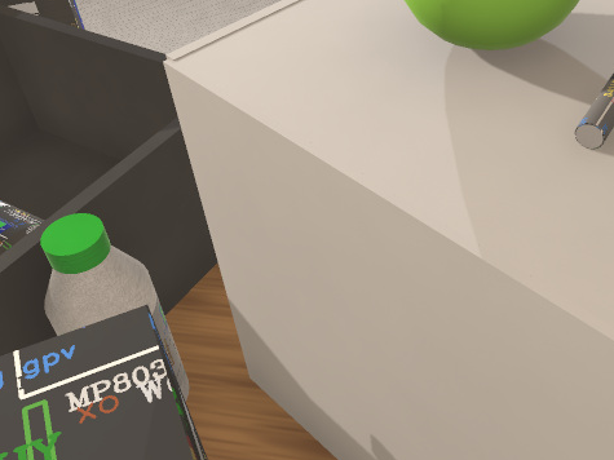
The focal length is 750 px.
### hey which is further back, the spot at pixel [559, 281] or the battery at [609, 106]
The battery at [609, 106]

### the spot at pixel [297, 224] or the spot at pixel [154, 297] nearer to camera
The spot at pixel [297, 224]

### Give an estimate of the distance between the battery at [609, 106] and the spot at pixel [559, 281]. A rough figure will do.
About 77 millimeters

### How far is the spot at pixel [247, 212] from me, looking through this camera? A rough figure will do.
About 336 millimeters

